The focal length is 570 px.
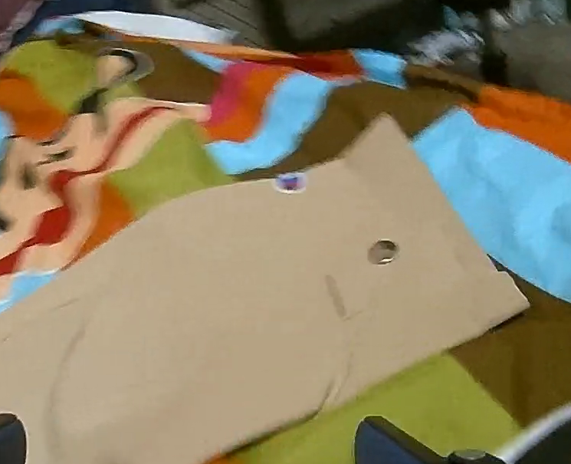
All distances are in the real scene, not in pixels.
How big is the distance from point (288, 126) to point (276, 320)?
15.7 centimetres

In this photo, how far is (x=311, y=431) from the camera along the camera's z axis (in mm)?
187

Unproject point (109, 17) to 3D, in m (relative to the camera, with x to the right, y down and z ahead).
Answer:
(-0.239, -0.310, 0.748)

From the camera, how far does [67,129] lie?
0.549 meters

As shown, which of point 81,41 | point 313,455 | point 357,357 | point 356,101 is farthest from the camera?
point 81,41

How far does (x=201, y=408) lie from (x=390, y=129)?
16.4cm

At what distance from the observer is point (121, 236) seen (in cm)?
29.0

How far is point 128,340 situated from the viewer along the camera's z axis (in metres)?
0.235

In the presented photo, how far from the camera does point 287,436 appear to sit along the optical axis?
0.617 ft

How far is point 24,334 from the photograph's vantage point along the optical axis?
0.917 feet

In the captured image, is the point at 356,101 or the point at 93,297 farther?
the point at 356,101

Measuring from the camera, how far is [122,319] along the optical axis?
0.245 m

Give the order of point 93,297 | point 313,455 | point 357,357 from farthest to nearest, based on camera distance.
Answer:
point 93,297 > point 357,357 > point 313,455

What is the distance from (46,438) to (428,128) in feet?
0.783

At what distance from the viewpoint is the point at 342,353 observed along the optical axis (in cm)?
20.6

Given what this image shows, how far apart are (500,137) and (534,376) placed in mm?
131

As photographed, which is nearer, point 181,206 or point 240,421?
point 240,421

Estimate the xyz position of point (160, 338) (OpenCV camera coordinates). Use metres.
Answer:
(-0.052, 0.044, 0.232)

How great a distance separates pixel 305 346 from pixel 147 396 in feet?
0.212

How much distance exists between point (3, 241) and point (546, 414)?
46.5cm

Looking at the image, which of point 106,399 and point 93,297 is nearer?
point 106,399

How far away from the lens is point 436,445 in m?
0.166

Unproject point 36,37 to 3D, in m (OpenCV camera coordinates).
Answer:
(-0.375, -0.314, 0.799)
